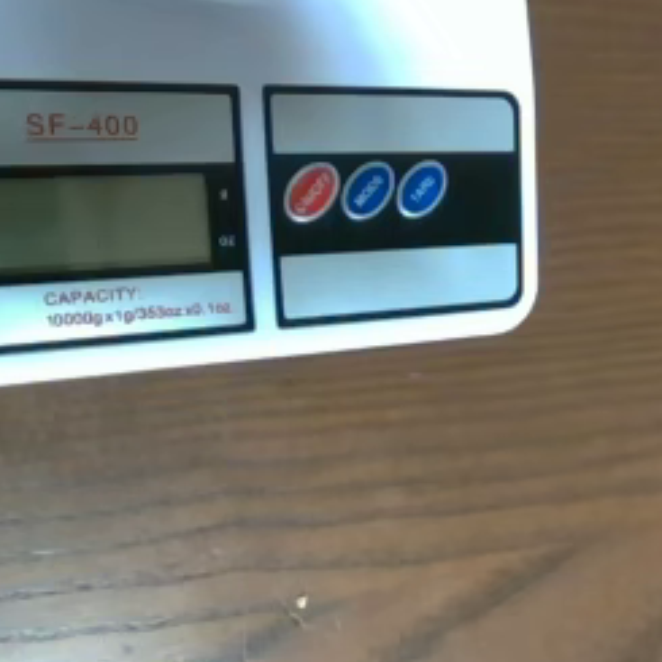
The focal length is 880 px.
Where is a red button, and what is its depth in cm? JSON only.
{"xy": [312, 190], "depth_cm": 20.7}
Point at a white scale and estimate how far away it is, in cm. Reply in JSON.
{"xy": [198, 68], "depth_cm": 19.3}
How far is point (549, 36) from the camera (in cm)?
25.6
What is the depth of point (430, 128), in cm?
21.8
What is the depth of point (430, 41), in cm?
21.5
